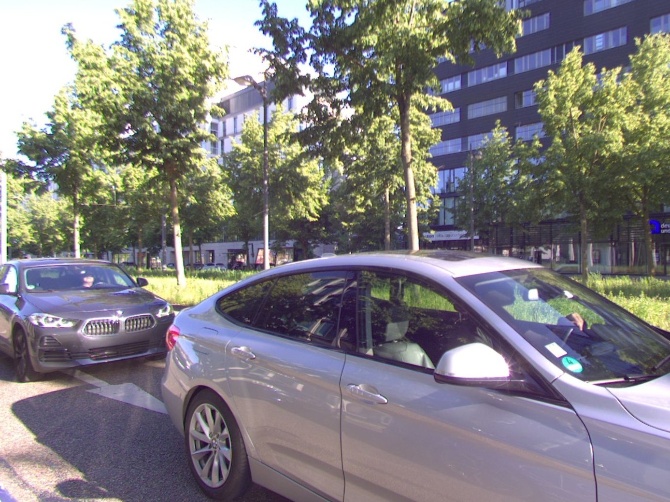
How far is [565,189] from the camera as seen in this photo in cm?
1753

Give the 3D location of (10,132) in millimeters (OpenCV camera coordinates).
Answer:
(-14227, -5109, 22467)

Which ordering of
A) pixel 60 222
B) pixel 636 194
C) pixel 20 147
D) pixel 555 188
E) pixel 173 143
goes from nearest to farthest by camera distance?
pixel 173 143 < pixel 555 188 < pixel 20 147 < pixel 636 194 < pixel 60 222

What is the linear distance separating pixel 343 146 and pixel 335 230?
36905 mm

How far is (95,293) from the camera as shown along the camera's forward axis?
6836mm

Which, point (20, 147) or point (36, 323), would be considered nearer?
point (36, 323)

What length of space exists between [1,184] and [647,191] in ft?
142

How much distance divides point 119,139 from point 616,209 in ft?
80.0

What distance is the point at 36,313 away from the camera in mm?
6158

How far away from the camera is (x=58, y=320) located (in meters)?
6.24

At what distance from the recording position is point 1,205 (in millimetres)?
37514

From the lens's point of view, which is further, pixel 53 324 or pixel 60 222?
pixel 60 222

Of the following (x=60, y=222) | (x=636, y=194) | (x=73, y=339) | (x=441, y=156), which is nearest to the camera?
(x=73, y=339)

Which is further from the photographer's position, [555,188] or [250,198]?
[250,198]

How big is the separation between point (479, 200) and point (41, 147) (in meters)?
24.7

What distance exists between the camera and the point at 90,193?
909 inches

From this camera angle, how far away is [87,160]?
1033 inches

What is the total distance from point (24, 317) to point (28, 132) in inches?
811

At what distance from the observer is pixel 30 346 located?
6.04 meters

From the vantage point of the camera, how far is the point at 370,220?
37.2 m

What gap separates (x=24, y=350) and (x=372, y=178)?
2031cm

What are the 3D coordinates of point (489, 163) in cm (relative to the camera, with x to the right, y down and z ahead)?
(1049, -579, 3199)

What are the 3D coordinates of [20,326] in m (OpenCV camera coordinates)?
(-3.97, 0.93, 6.44)
